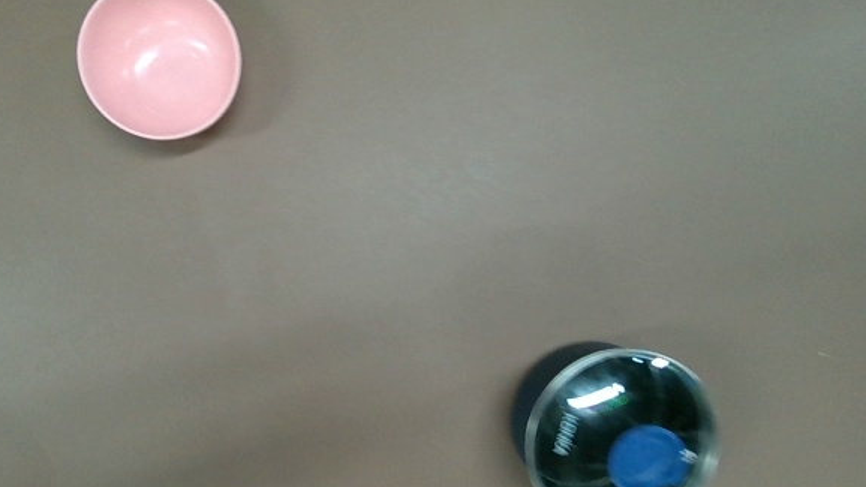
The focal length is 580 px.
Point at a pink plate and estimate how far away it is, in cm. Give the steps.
Location: (158, 47)
Edge pixels: (78, 57), (240, 57)
Apparent size = 240 - 78 = 162 px
Real size ≈ 14.1 cm
Distance = focal length × real size / apparent size = 580 × 14.1 / 162 = 50.5 cm
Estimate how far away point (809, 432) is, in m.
0.610
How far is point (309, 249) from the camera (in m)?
0.569
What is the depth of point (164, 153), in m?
0.554
